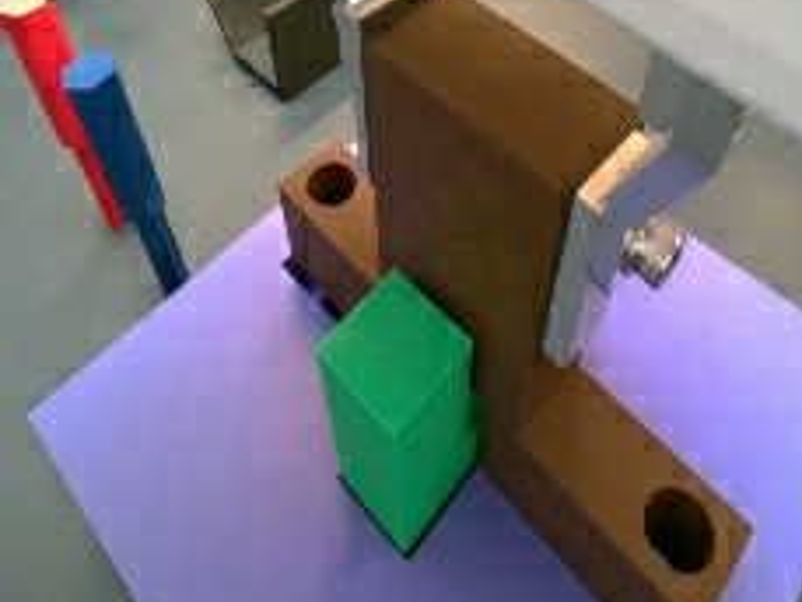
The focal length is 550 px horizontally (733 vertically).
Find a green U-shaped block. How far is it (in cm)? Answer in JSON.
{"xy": [397, 400], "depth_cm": 14.0}
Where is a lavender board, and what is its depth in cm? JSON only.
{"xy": [246, 558], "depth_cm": 17.5}
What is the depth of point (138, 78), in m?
0.395
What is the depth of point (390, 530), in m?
0.172
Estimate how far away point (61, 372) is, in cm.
27.4
